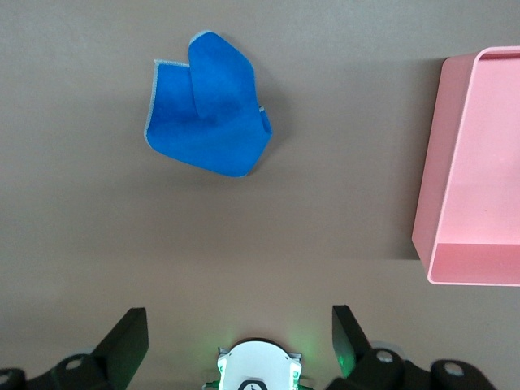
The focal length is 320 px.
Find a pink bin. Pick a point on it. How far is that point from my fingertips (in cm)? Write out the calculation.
Where the fingertips would meet: at (241, 310), depth: about 16.4 cm
Pink bin: at (466, 227), depth: about 52.9 cm
Ahead = object depth - fingertip depth = 52.9 - 16.4 = 36.5 cm
Right of the fingertips: about 35.9 cm
Down from the fingertips: about -0.6 cm
Distance = sqrt(ahead^2 + right^2 + down^2) = sqrt(36.5^2 + 35.9^2 + (-0.6)^2) = 51.2 cm
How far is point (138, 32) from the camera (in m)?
0.454
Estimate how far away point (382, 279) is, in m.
0.590
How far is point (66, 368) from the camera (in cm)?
10.1
